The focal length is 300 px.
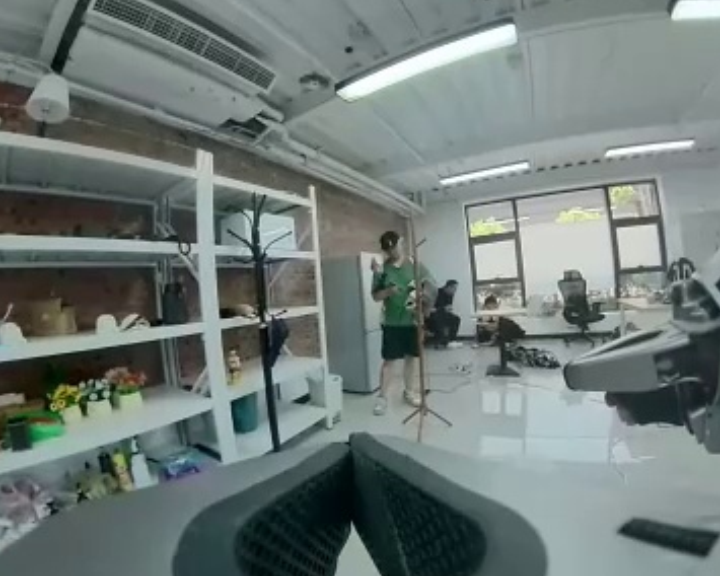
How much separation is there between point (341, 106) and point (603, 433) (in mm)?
3575

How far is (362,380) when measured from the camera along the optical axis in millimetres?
3163

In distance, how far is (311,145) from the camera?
3374mm

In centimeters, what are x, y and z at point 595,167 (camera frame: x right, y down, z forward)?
(415.4, -213.2, 449.6)

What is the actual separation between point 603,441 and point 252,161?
3.706 meters

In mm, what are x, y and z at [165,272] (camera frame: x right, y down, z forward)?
(-1315, -108, 1849)

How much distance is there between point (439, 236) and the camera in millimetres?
5823

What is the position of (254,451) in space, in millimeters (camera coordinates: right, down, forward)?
(-660, 1036, 1729)

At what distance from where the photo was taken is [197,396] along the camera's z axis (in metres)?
1.548

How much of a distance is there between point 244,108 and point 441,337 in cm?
418.2

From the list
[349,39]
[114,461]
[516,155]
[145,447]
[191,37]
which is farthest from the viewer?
[516,155]

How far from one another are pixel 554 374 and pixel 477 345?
1806 mm

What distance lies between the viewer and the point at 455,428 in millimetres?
2244

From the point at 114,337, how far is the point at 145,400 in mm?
580

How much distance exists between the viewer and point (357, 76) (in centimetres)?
174.9

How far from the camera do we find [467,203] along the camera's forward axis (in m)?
5.721

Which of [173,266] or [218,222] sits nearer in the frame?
[173,266]

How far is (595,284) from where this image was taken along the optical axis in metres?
4.747

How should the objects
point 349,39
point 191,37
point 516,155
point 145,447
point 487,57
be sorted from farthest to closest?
point 516,155, point 487,57, point 349,39, point 145,447, point 191,37

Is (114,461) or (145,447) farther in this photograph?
(145,447)

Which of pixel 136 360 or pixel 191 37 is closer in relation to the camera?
pixel 191 37

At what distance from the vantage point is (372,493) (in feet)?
0.305

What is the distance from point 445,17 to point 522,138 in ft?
6.847
